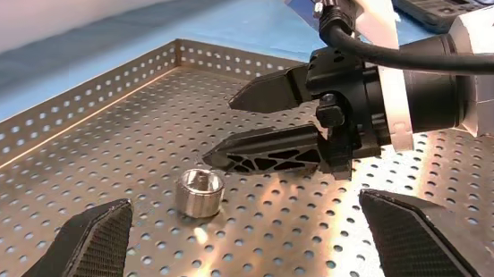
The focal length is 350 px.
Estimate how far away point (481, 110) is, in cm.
16.0
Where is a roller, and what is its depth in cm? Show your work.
Location: (199, 190)
Edge pixels: (194, 218), (203, 169)
Span in the image = √((203 - 194)² + (218 - 169)²) = 50 px
Physical span ≈ 3.8 cm
Distance = focal length · physical span / span in the image = 350 · 3.8 / 50 = 26.6 cm
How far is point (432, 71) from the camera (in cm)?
12.4
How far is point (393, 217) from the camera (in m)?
0.09
